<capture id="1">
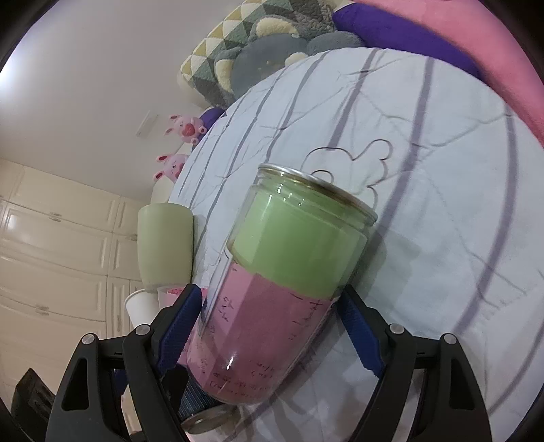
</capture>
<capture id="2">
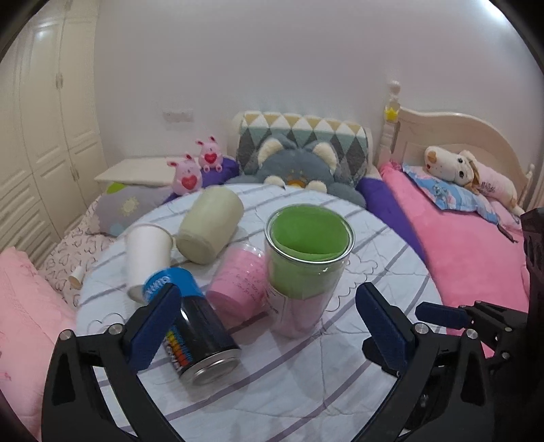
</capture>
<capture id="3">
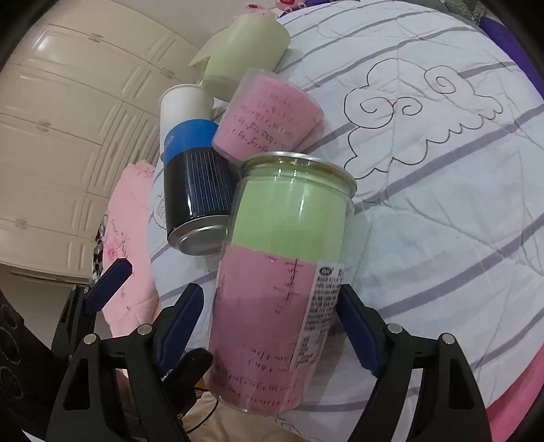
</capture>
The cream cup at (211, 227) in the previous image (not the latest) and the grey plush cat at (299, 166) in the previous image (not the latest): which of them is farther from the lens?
Seen from the camera, of the cream cup at (211, 227) in the previous image (not the latest) and the grey plush cat at (299, 166) in the previous image (not the latest) the further one is the grey plush cat.

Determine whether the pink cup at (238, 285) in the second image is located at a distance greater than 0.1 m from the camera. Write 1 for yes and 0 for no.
1

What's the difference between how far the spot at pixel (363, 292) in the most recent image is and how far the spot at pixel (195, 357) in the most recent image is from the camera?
The extra depth of the spot at pixel (363, 292) in the most recent image over the spot at pixel (195, 357) in the most recent image is 0.03 m.

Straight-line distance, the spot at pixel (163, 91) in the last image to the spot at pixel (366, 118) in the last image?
From the spot at pixel (163, 91) in the last image to the spot at pixel (366, 118) in the last image it is 1.90 m.

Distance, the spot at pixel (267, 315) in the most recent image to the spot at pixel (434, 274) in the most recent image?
Measured in 3D, the distance from the spot at pixel (267, 315) in the most recent image to the spot at pixel (434, 274) in the most recent image is 0.09 m.

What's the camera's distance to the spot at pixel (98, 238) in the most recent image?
The spot at pixel (98, 238) in the most recent image appears at a camera distance of 0.95 m.

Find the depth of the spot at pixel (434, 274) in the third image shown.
The spot at pixel (434, 274) in the third image shown sits 0.09 m from the camera.

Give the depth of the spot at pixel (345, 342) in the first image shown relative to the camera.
Measured from the camera, the spot at pixel (345, 342) in the first image shown is 0.10 m away.

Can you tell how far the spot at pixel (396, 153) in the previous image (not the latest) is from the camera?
The camera sees the spot at pixel (396, 153) in the previous image (not the latest) at a depth of 1.01 m.

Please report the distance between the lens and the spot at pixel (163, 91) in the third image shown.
The camera depth at the spot at pixel (163, 91) in the third image shown is 1.32 m.

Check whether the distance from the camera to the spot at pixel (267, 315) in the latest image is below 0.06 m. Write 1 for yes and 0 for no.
0

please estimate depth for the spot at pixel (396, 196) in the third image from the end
The picture puts the spot at pixel (396, 196) in the third image from the end at a depth of 0.10 m.

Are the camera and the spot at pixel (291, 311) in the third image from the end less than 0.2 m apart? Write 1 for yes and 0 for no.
1

